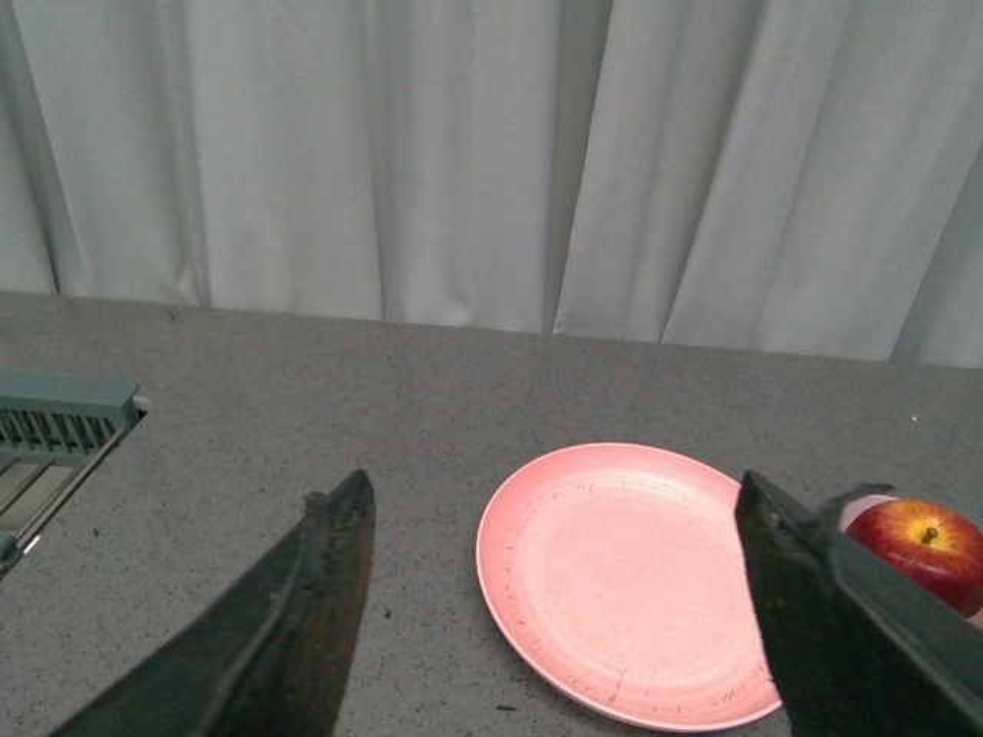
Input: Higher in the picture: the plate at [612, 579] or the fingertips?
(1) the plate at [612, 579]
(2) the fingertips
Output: 2
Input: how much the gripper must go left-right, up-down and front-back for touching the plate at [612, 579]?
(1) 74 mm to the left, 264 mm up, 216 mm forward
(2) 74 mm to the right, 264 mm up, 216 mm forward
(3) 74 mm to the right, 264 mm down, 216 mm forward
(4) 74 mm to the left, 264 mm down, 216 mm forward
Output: 3
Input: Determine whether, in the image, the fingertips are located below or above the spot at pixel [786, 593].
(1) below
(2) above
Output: 2
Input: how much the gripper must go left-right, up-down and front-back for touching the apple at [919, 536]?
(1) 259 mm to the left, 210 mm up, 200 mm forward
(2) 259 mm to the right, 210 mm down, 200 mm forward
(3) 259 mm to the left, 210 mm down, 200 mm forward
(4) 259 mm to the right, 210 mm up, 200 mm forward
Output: 2
